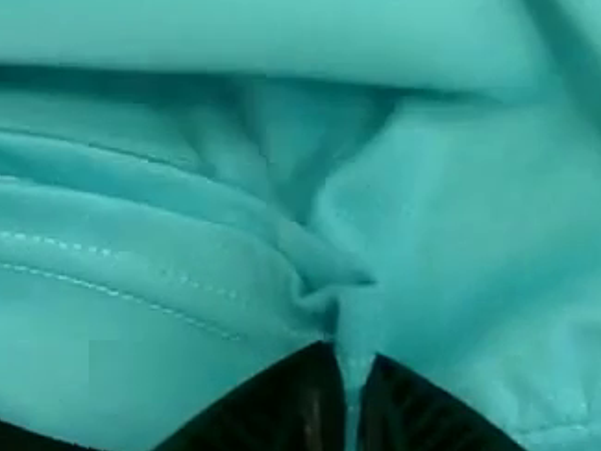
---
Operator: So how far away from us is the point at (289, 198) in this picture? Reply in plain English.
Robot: From where the picture was taken, the point at (289, 198) is about 15.6 centimeters away.
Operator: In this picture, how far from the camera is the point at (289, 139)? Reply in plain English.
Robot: The distance from the camera to the point at (289, 139) is 15.5 centimeters.
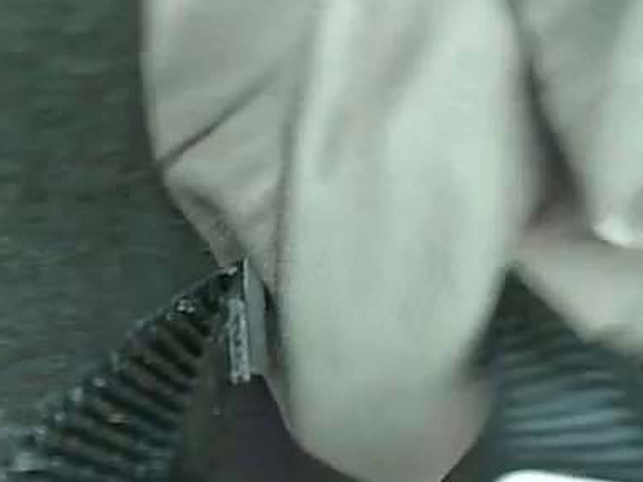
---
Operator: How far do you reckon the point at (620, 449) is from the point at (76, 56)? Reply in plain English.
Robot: The point at (76, 56) lies at a distance from the point at (620, 449) of about 9.8 centimeters.
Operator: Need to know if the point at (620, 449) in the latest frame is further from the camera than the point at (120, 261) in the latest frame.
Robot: No
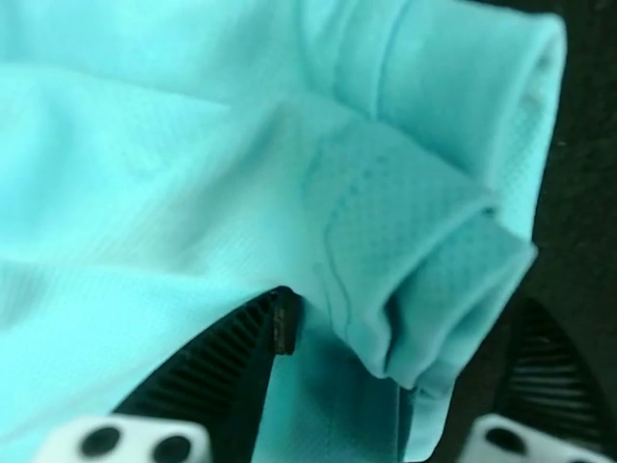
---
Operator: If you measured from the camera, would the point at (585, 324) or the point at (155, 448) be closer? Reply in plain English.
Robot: Between the point at (585, 324) and the point at (155, 448), the one more in the foreground is the point at (155, 448).
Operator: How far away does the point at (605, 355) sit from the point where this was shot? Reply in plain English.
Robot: From the lens, the point at (605, 355) is about 13.0 centimeters away.
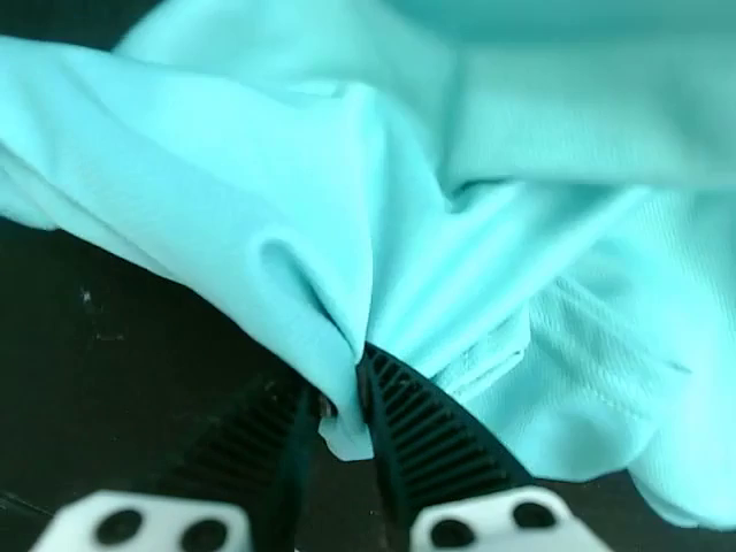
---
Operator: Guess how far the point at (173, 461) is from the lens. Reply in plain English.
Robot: In this image, the depth of the point at (173, 461) is roughly 8.7 centimeters.
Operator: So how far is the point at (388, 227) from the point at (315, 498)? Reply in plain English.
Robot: The segment joining the point at (388, 227) and the point at (315, 498) has a length of 16.4 centimeters.
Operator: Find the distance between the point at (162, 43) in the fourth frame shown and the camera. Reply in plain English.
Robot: The point at (162, 43) in the fourth frame shown sits 15.6 centimeters from the camera.
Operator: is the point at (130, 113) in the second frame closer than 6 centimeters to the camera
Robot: No
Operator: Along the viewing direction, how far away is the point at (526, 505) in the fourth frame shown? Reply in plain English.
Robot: Seen from the camera, the point at (526, 505) in the fourth frame shown lies at a depth of 7.8 centimeters.
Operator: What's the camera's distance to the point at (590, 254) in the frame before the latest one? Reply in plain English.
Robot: From where the picture was taken, the point at (590, 254) in the frame before the latest one is about 11.1 centimeters away.
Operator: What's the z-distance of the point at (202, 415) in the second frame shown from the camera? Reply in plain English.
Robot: In camera coordinates, the point at (202, 415) in the second frame shown has a depth of 10.6 centimeters.
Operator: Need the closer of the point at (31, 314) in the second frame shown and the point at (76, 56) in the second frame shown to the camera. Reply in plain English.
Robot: Checking the point at (31, 314) in the second frame shown against the point at (76, 56) in the second frame shown, the one with less depth is the point at (76, 56) in the second frame shown.
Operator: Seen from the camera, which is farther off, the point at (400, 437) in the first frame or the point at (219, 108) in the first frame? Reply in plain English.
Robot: As for the point at (400, 437) in the first frame and the point at (219, 108) in the first frame, the farther away is the point at (219, 108) in the first frame.
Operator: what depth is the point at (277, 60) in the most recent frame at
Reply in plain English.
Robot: The point at (277, 60) in the most recent frame is at a depth of 15.6 centimeters.
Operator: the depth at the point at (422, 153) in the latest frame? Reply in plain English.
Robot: The point at (422, 153) in the latest frame is at a depth of 16.0 centimeters.
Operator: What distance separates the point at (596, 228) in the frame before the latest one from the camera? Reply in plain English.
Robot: As far as I can tell, the point at (596, 228) in the frame before the latest one is 10.7 centimeters from the camera.
